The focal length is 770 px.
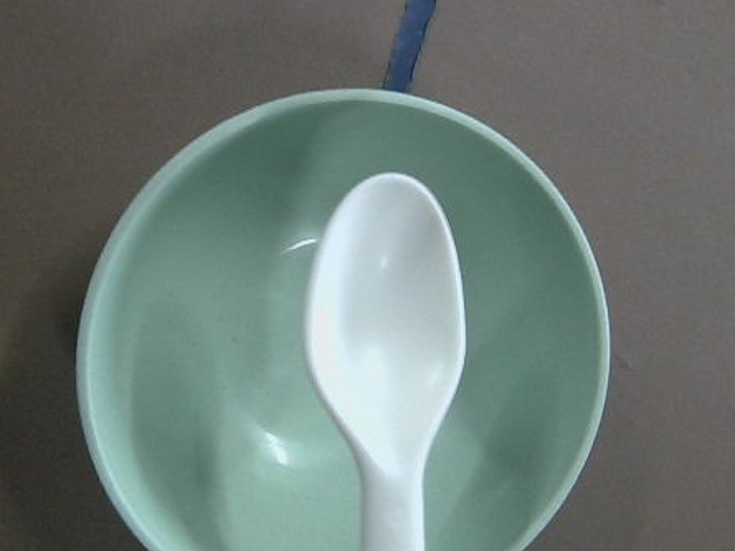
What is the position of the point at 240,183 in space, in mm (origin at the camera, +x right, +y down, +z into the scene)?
(-35, -25, 212)

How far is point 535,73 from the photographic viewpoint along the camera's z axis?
0.26 metres

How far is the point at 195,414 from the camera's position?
219 millimetres

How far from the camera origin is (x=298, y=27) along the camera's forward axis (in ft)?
0.77

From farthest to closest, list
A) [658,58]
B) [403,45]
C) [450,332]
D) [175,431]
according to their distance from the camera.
[658,58] → [403,45] → [175,431] → [450,332]

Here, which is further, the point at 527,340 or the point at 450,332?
the point at 527,340

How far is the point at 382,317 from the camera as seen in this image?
16.7cm

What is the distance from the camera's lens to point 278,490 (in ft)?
0.74

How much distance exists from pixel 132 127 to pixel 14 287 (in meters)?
0.06

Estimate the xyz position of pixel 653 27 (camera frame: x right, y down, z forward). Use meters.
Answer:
(0.097, -0.085, 0.264)

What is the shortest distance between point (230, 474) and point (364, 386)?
80mm

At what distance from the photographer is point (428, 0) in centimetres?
24.5

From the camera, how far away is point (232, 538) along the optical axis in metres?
0.21

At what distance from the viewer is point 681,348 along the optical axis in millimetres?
277

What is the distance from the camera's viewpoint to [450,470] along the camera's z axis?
0.23 m

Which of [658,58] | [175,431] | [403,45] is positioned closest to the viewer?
[175,431]

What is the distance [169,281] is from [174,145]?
0.05 metres

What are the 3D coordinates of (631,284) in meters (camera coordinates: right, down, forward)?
(0.091, 0.003, 0.270)

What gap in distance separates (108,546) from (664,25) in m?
0.25

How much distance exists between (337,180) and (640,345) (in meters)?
0.13

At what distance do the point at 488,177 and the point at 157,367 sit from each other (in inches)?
4.17

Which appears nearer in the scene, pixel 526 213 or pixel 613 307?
pixel 526 213

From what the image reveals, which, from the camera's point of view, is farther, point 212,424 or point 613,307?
point 613,307
